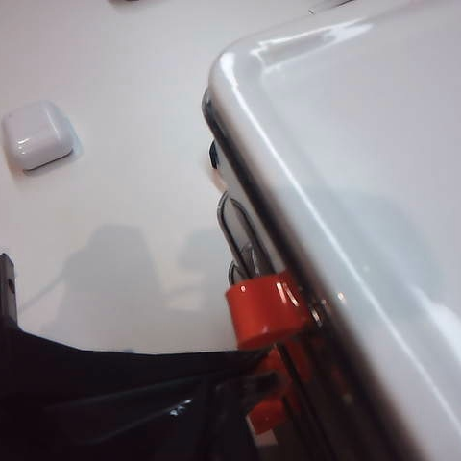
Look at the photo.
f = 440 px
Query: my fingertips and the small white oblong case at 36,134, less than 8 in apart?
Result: no
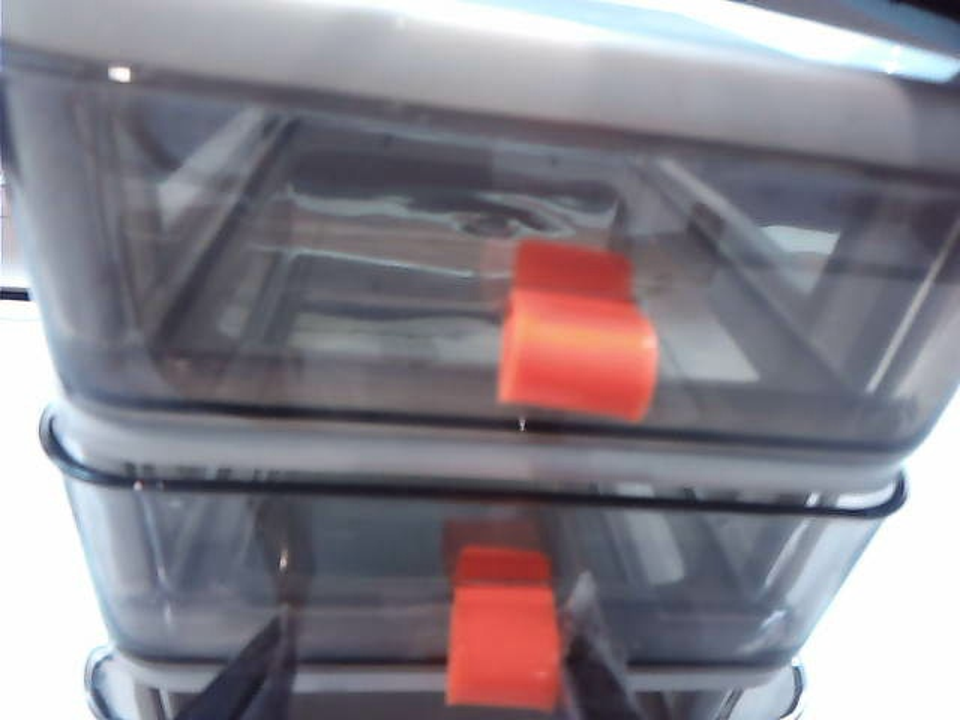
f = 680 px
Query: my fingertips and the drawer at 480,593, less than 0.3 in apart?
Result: no
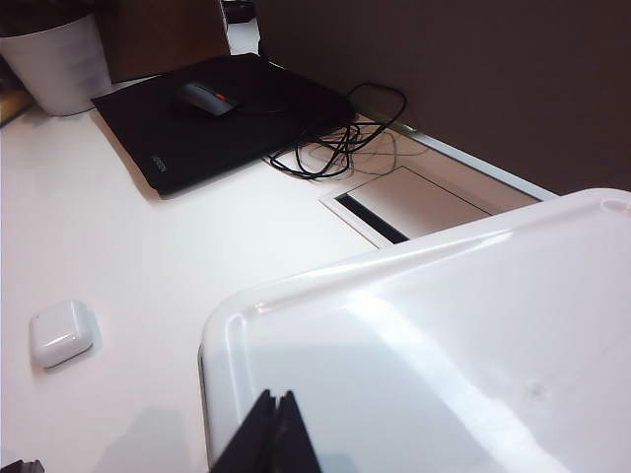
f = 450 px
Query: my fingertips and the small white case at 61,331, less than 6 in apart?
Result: no
